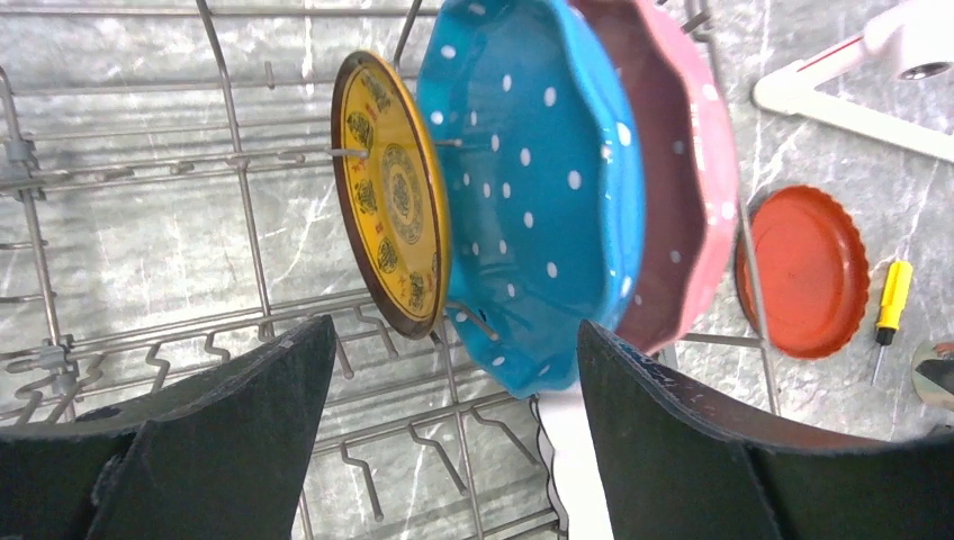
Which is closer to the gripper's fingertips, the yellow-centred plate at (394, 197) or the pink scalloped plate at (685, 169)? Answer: pink scalloped plate
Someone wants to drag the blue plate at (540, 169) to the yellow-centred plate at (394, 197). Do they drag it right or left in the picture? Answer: left
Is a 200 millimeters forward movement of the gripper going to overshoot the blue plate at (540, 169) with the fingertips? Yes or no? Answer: yes
